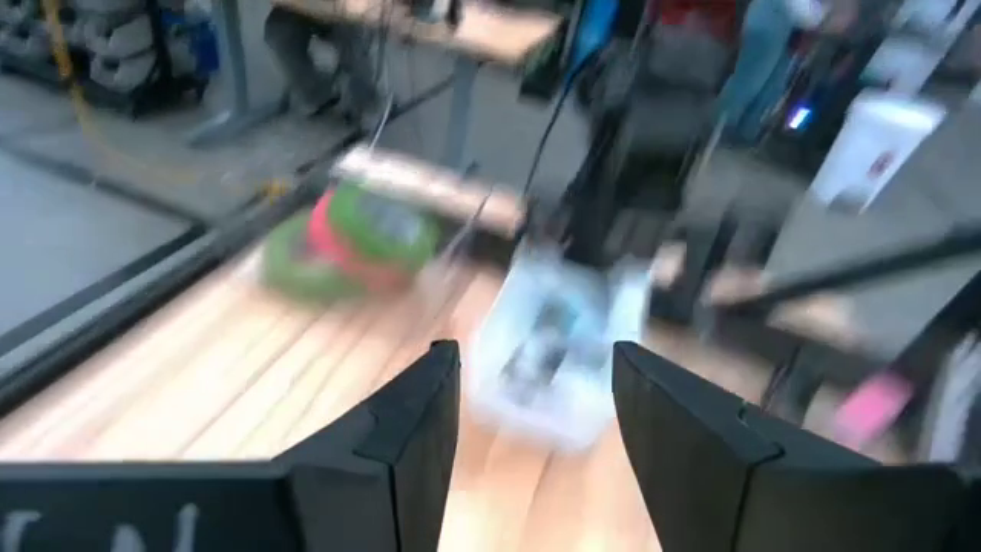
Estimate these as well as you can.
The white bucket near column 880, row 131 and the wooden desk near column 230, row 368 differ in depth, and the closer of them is the wooden desk.
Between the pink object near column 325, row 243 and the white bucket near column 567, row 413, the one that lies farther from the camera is the pink object.
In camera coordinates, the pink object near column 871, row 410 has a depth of 17 inches.
